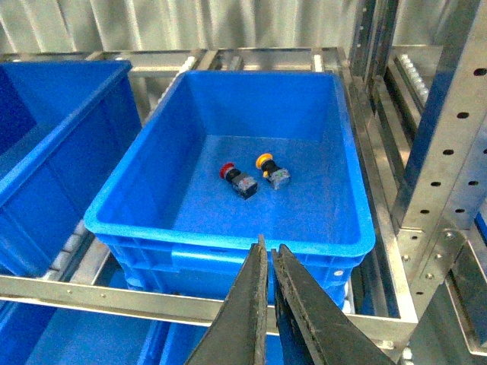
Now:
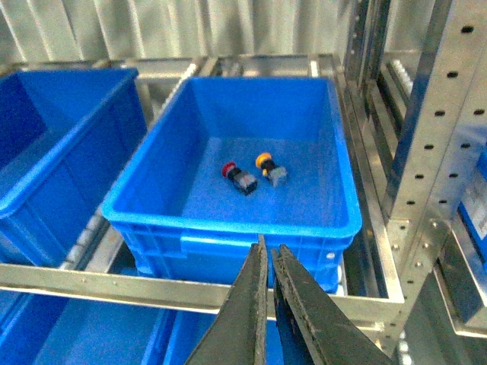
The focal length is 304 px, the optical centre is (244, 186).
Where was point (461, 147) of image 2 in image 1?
[484, 152]
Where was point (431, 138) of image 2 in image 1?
[451, 142]
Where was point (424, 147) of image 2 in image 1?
[443, 153]
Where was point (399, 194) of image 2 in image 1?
[413, 202]
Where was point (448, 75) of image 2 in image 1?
[475, 73]
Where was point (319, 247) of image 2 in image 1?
[326, 265]
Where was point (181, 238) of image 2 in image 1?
[172, 253]
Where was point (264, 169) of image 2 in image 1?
[265, 171]
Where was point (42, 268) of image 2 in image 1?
[24, 278]
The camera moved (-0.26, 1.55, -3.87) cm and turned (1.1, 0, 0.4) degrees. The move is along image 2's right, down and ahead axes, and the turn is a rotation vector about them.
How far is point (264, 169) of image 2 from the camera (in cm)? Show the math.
In image 1: (265, 171)
Lens distortion: small
Corrected for the turn = (265, 171) rotated by (-1.1, 0, -0.4) degrees = (265, 177)
Parallax in y = 177 − 169 = 8 px, too small to triangulate
Estimated depth ≈ 66.8 cm
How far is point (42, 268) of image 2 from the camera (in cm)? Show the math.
In image 1: (24, 278)
Lens distortion: small
Corrected for the turn = (24, 278) rotated by (-1.1, 0, -0.4) degrees = (23, 286)
Parallax in x = 23 − 42 = -19 px
Pixels from centre = 23 − 244 = -221 px
Depth = (focal length × move right − pixels from centre × move ahead) / parallax = (304 × (-0.26) − (-221) × (-3.87)) / (-19) = (-79.04 − 855.27) / (-19) = -934.31 / (-19) = 49.2 cm
